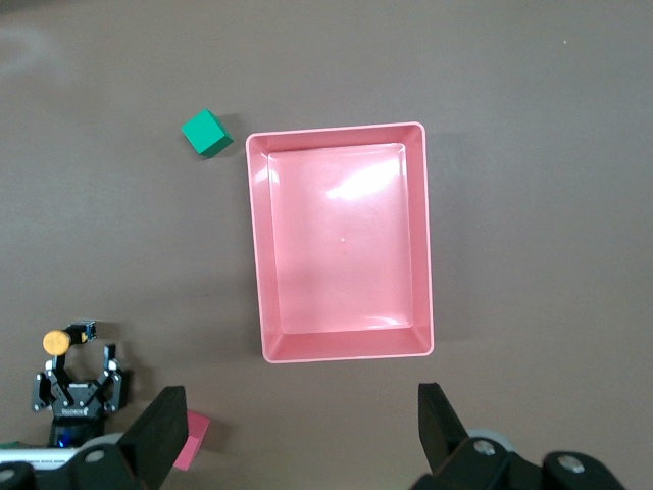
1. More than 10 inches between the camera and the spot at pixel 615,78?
yes
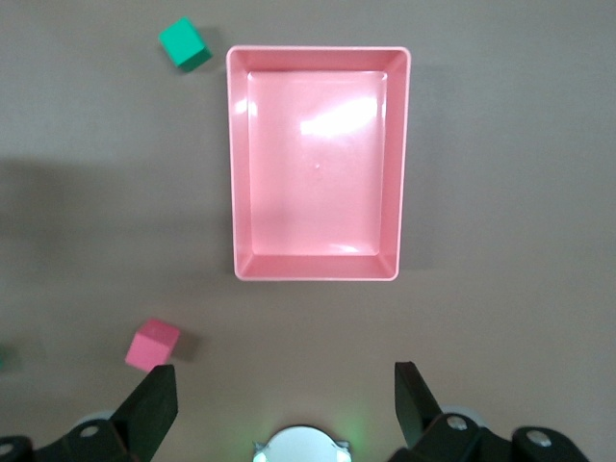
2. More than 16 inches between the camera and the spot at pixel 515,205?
yes
